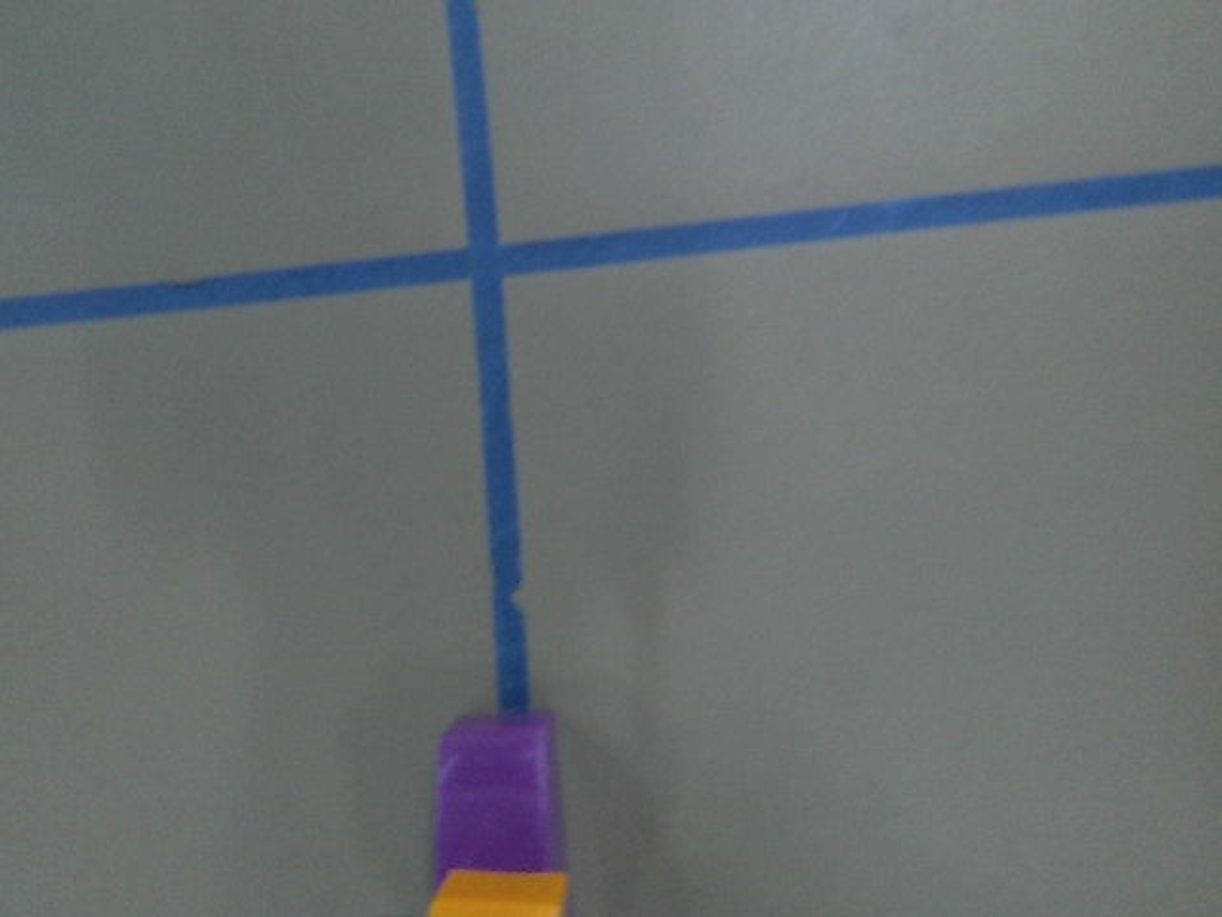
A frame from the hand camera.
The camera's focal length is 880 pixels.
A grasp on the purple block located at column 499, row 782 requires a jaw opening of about 33mm.
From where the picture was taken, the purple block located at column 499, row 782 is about 241mm away.
